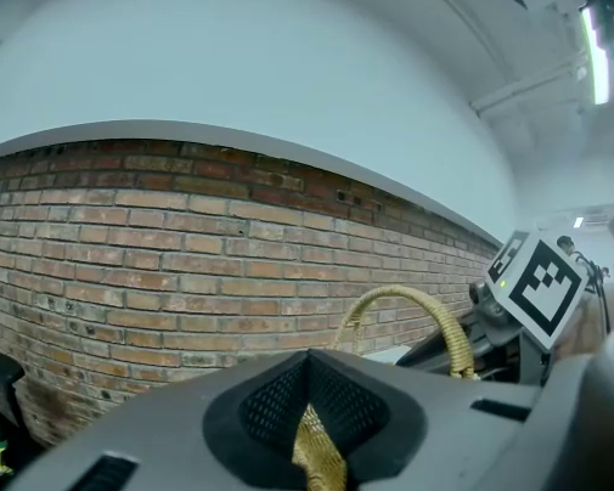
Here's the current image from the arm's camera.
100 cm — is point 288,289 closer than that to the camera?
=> yes
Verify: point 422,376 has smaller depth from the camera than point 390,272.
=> yes
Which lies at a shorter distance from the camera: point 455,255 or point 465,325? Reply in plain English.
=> In the depth comparison of point 455,255 and point 465,325, the closer one is point 465,325.
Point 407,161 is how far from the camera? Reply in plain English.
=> Point 407,161 sits 65.5 cm from the camera.
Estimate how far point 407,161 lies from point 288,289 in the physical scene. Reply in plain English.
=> The distance from point 288,289 to point 407,161 is 67.4 cm.
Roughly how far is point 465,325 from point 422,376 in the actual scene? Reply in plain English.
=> A string stretched from point 465,325 to point 422,376 would measure 15.5 cm.
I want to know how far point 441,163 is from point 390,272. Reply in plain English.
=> Point 390,272 lies at a distance from point 441,163 of about 62.7 cm.
